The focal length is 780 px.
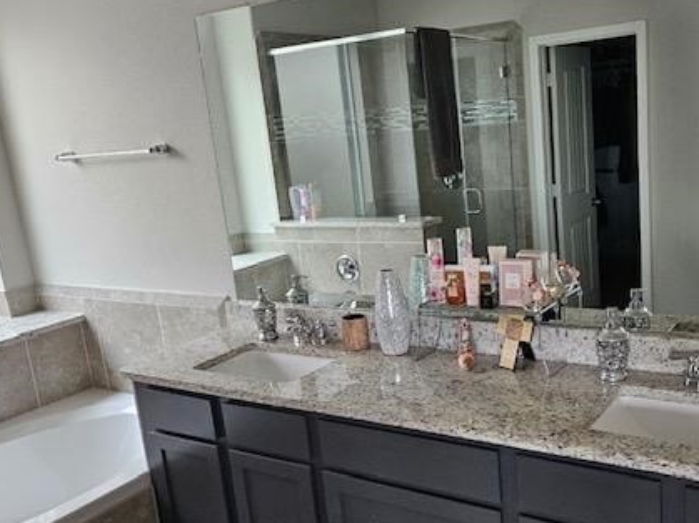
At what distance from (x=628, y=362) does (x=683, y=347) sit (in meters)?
0.15

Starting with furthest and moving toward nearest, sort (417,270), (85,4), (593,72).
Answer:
(85,4) → (417,270) → (593,72)

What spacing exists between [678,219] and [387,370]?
2.98 feet

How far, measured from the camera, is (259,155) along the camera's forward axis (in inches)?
111

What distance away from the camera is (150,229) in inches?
124

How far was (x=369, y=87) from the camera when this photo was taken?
8.28 ft

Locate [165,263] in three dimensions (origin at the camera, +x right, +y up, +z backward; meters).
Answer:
(-0.74, -0.01, -3.16)

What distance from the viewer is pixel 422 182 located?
2465 mm

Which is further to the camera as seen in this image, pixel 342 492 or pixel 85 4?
pixel 85 4

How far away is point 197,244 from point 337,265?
623mm

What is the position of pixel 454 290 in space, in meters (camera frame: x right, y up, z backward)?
(0.33, -0.09, -2.43)

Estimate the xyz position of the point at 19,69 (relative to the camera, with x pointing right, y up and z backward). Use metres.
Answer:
(-1.40, 0.81, -3.42)

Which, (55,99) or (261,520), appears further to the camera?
(55,99)

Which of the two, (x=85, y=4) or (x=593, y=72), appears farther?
(x=85, y=4)

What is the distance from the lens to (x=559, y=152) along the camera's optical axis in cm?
216

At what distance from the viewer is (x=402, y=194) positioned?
8.27 ft

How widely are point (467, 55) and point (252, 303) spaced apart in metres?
1.19

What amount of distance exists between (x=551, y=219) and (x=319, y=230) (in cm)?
86

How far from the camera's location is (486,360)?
2.28m

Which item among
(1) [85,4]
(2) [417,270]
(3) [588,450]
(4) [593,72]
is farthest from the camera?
(1) [85,4]

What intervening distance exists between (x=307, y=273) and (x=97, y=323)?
121cm

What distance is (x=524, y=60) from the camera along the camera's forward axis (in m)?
2.16

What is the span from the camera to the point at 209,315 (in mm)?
3046
